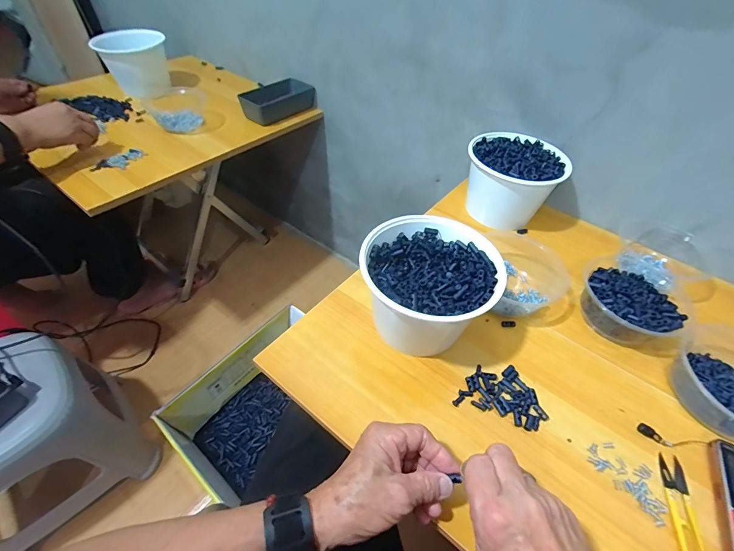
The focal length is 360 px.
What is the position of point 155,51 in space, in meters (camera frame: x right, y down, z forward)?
(-0.546, -0.578, 0.921)

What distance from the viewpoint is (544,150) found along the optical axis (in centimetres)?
62.9

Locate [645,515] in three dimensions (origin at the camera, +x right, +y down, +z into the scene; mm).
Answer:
(278, 239, 355)

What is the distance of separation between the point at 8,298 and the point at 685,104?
5.229 feet

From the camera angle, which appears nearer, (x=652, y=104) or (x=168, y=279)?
(x=652, y=104)

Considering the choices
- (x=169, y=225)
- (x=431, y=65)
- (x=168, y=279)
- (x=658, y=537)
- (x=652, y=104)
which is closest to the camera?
(x=658, y=537)

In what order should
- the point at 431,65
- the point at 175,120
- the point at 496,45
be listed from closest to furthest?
the point at 496,45 < the point at 431,65 < the point at 175,120

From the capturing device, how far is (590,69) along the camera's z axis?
550mm

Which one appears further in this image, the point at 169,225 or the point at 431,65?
the point at 169,225

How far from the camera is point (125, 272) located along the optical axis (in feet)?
3.360

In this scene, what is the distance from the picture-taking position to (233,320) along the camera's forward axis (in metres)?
1.099

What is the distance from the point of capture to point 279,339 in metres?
0.465

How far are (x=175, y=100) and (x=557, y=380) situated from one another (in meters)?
0.957

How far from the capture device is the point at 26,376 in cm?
65.7

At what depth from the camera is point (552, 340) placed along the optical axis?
1.613ft

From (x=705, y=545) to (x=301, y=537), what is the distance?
14.84 inches

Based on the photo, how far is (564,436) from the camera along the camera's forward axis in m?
0.403

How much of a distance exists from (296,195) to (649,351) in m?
1.061

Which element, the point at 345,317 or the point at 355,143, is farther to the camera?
the point at 355,143

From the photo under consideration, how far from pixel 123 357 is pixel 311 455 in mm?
832

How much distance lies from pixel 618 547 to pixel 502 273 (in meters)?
0.283

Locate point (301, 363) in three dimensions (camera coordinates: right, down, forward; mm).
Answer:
(-83, 110, 446)

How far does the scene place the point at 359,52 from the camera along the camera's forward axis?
0.780m
